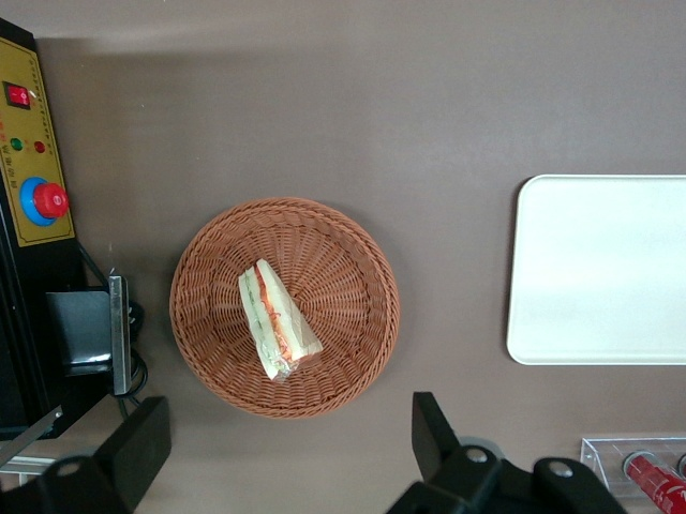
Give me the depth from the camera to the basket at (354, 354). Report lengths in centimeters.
About 57.3 cm.
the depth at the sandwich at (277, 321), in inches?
The camera is 19.2 in from the sandwich at (277, 321).
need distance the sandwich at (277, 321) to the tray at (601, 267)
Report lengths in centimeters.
~44.4 cm
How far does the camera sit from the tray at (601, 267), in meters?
Close to 0.567 m.
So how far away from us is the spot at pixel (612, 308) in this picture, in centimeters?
About 57.8 cm from the camera.
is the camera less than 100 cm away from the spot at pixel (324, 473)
Yes.
